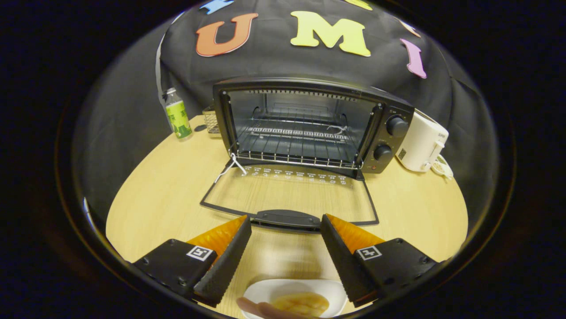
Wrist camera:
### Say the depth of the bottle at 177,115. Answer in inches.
~12.5 in

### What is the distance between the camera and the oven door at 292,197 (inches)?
~9.7 in

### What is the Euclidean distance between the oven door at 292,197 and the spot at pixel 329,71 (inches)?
~21.4 in

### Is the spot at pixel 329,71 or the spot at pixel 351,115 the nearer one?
the spot at pixel 351,115

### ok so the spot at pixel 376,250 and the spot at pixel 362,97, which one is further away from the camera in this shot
the spot at pixel 362,97

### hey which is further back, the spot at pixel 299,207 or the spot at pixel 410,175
the spot at pixel 410,175

